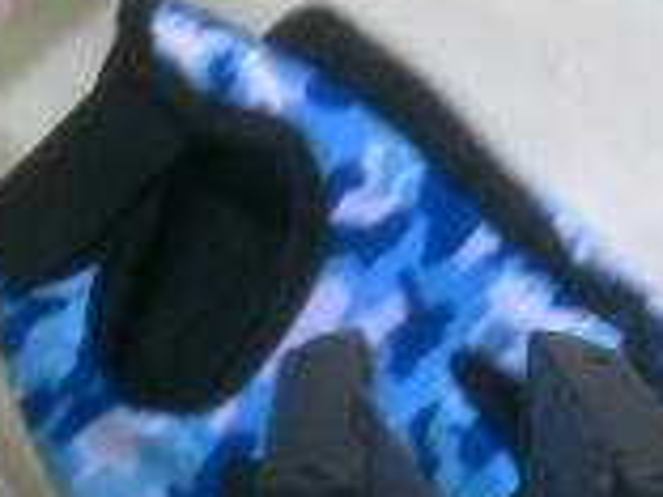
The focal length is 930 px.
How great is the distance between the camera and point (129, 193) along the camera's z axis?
6.58 inches

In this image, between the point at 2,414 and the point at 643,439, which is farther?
the point at 2,414

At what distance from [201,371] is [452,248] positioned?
4.8 cm

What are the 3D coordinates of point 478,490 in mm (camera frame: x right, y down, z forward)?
(22, 37, 136)

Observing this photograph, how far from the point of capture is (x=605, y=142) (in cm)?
18.5

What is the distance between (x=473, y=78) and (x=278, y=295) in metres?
0.07

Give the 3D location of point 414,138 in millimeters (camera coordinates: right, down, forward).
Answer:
(15, -20, 172)

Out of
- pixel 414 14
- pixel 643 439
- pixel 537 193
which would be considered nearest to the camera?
pixel 643 439

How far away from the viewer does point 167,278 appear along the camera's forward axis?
0.17m

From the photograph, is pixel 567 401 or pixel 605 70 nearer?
pixel 567 401

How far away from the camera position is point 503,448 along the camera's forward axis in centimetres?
13.8

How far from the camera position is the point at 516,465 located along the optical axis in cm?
13.7

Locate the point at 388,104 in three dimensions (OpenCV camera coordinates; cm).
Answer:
(1.1, -2.7, 17.9)

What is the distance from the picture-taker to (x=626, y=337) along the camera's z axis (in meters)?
0.15

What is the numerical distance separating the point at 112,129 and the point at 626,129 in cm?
9.9

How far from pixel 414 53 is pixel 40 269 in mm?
91

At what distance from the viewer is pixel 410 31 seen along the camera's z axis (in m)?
0.21

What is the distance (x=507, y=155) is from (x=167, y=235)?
0.231 ft

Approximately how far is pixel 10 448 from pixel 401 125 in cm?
9.9

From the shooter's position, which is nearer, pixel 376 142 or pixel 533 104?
pixel 376 142

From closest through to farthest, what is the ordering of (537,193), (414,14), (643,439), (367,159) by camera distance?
(643,439), (367,159), (537,193), (414,14)

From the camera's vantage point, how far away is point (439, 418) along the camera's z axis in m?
0.15

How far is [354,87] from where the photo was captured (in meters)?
0.18
